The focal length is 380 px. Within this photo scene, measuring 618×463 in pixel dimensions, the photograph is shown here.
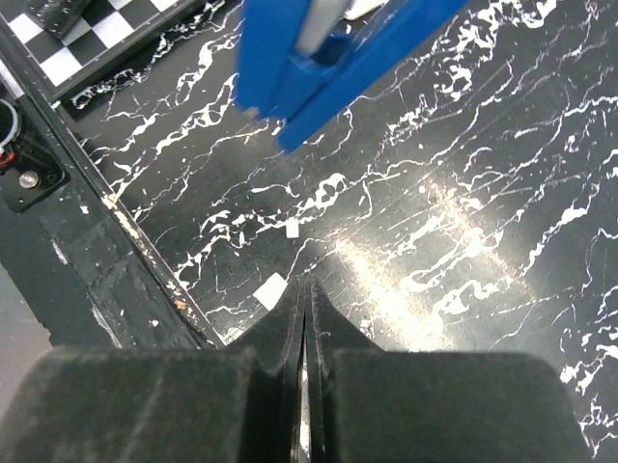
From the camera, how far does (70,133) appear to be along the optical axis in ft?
1.397

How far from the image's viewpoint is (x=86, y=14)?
1.417ft

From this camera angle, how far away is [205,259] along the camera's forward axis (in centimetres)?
39.1

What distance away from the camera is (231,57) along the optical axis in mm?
438

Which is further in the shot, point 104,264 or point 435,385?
point 104,264

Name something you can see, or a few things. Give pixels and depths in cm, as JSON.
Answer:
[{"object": "stapler", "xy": [329, 48], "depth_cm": 12.7}]

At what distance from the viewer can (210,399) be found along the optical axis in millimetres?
31

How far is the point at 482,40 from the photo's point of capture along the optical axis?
0.432 meters

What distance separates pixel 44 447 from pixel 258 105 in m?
0.142

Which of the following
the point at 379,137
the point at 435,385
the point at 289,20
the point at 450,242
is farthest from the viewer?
the point at 379,137

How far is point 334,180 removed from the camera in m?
0.404

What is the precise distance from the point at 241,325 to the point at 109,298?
0.467 ft

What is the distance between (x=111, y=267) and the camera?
39.5 cm

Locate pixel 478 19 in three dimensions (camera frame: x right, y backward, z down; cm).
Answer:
(19.8, -43.8, -25.2)

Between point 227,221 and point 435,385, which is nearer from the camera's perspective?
point 435,385

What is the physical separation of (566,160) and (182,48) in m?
0.448

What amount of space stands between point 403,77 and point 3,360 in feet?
1.696

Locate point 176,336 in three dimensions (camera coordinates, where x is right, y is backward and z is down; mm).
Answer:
(-134, -379, 101)
